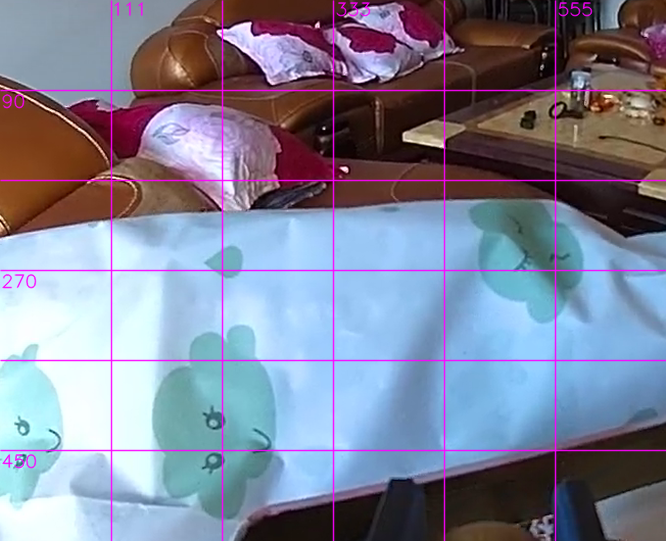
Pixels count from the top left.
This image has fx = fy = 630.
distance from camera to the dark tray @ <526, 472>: 149 mm
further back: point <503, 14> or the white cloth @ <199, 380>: Point <503, 14>
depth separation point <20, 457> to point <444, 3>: 3164 mm
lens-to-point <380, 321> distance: 208 mm
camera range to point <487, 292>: 206 mm
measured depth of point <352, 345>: 208 mm
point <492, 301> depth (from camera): 204 mm
